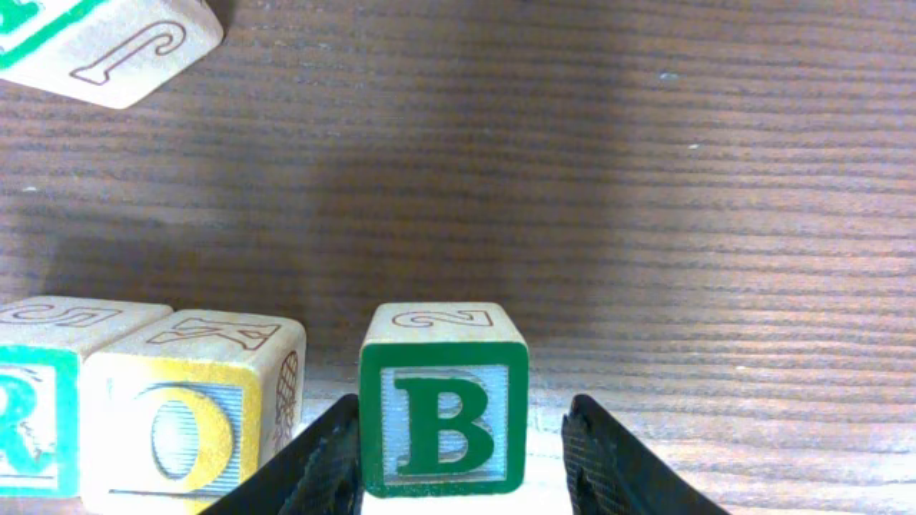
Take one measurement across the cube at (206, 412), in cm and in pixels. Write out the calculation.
Real size ≈ 3.8 cm
Endpoints: (92, 412), (299, 412)
Apparent size = 299 − 92 = 207 px
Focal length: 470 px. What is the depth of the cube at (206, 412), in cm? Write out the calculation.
Depth = focal length × real size / apparent size = 470 × 3.8 / 207 = 8.6 cm
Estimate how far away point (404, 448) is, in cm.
8.1
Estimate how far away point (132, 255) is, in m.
0.104
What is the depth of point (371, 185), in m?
0.106
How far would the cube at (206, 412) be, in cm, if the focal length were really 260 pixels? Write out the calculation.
Depth = focal length × real size / apparent size = 260 × 3.8 / 207 = 4.8 cm
